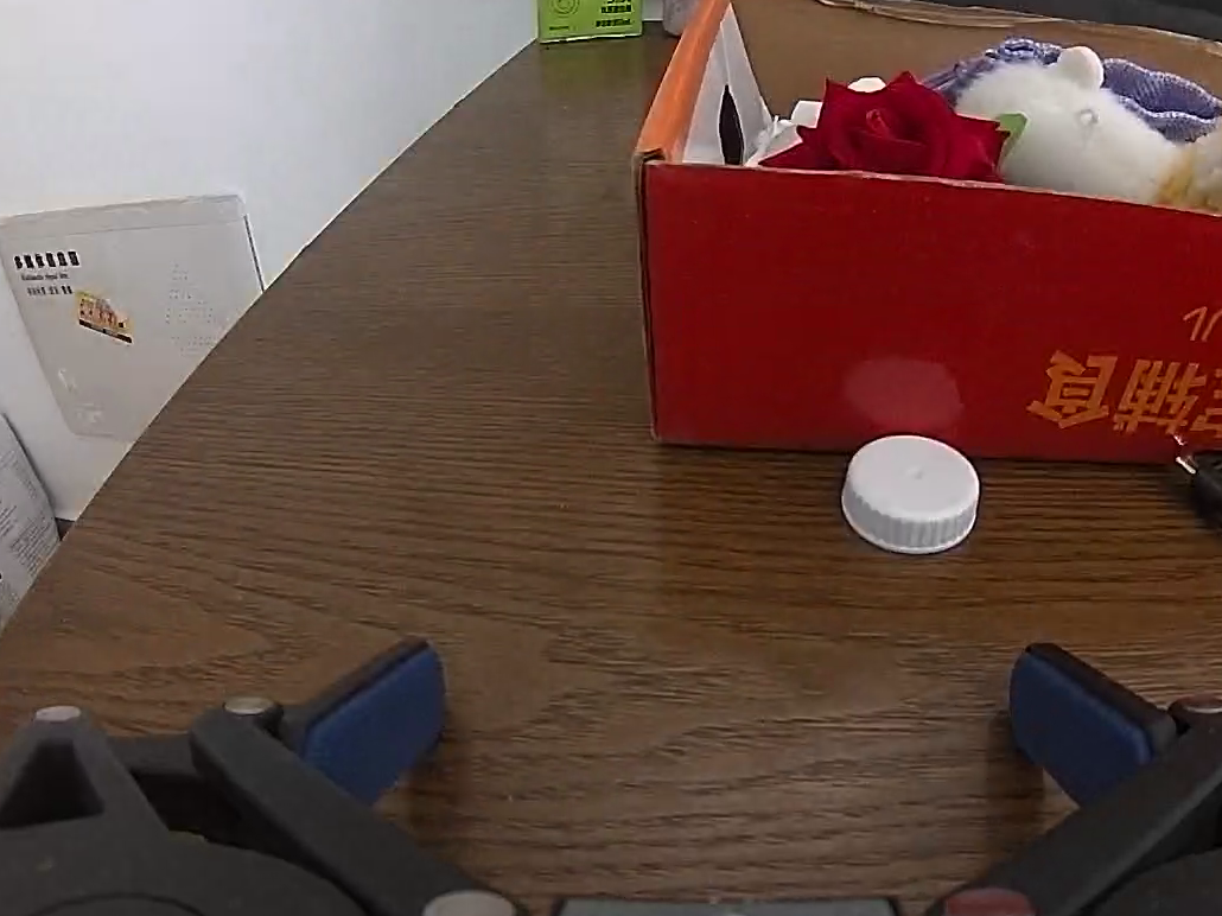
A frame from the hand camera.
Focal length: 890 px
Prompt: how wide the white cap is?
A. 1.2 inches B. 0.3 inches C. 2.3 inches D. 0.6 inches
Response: A.

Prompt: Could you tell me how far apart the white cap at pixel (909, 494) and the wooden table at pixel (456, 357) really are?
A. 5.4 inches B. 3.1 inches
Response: A.

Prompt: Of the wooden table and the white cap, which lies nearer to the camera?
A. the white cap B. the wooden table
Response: A.

